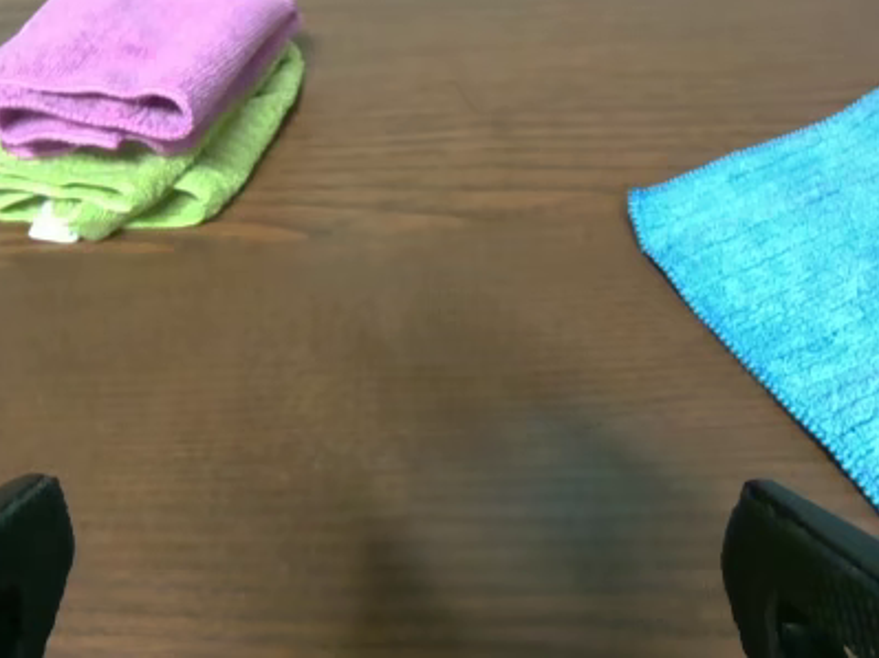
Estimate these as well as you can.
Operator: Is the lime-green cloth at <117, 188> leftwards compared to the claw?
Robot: Yes
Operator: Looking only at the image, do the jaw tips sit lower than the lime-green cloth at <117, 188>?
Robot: Yes
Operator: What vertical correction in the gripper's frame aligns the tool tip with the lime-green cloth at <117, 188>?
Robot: Down by 3.4 cm
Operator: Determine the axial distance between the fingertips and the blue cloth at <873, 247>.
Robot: 18.8 cm
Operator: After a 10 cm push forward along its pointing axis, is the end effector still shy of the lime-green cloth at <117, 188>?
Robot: Yes
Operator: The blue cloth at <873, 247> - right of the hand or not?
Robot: Yes
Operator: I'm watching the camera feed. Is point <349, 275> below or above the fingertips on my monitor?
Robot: Above
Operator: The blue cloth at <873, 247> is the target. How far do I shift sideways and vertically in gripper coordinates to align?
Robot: Right by 19.4 cm and down by 4.7 cm
